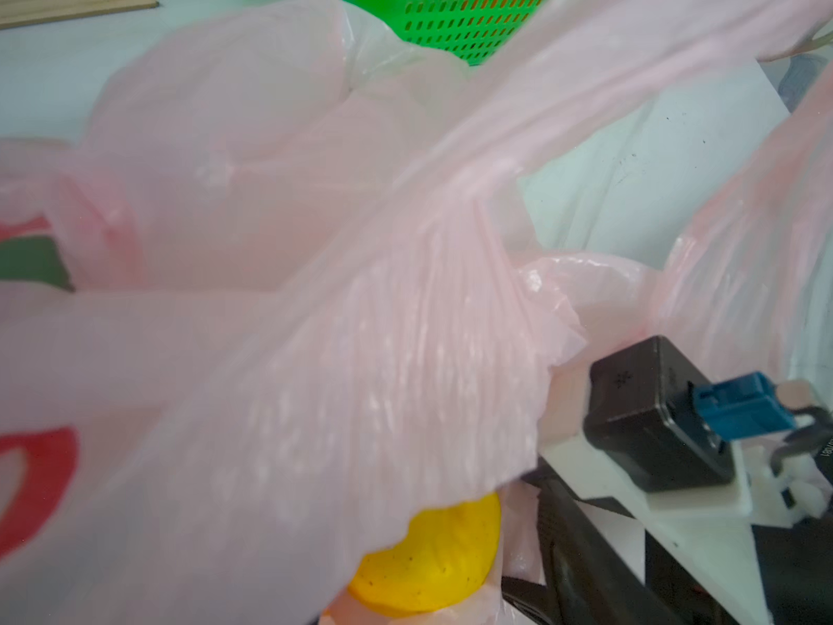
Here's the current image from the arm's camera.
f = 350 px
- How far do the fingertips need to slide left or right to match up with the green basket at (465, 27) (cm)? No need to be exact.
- Best guess: 2 cm to the right.
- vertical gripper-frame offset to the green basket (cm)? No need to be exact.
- Target offset 13 cm up.
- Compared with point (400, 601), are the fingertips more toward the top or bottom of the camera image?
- The fingertips are closer to the top edge than point (400, 601).
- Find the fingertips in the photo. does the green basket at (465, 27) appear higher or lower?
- The green basket at (465, 27) is higher in the photo.
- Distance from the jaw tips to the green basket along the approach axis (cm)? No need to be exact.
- Around 21 cm forward.
